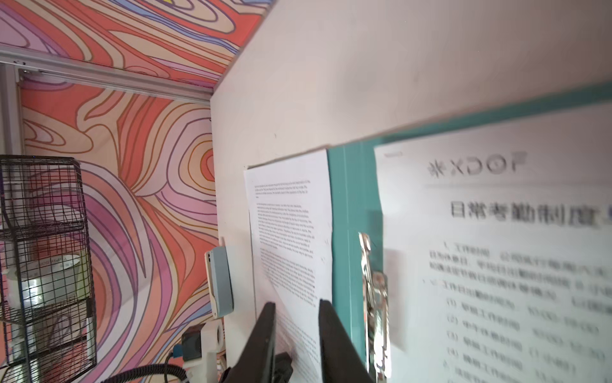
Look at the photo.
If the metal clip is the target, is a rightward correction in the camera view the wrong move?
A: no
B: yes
A: no
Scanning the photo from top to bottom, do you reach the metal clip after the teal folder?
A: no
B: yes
B: yes
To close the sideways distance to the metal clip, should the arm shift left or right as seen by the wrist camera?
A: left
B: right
B: right
